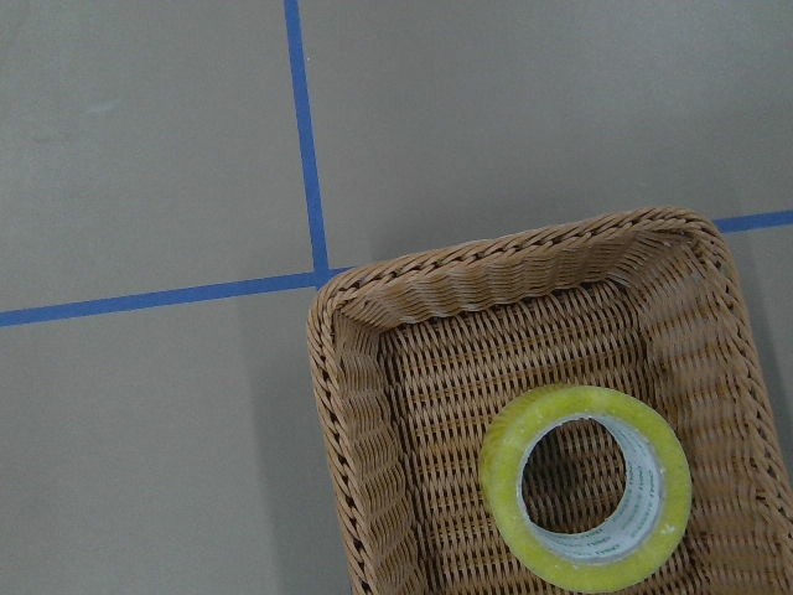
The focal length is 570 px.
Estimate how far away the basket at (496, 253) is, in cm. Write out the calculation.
Actual size: about 24.8 cm
Opposite edges: (331, 474), (765, 392)
Size in the image = sqrt((765 - 331)^2 + (474 - 392)^2) = 442 px
Depth = focal length * actual size / size in the image = 570 * 24.8 / 442 = 32.0 cm
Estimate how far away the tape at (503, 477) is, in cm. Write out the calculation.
Actual size: about 11.5 cm
Opposite edges: (482, 489), (690, 489)
Size in the image = 690 - 482 = 208 px
Depth = focal length * actual size / size in the image = 570 * 11.5 / 208 = 31.5 cm
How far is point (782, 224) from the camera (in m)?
0.40
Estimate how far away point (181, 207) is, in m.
0.41
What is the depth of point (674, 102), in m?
0.41
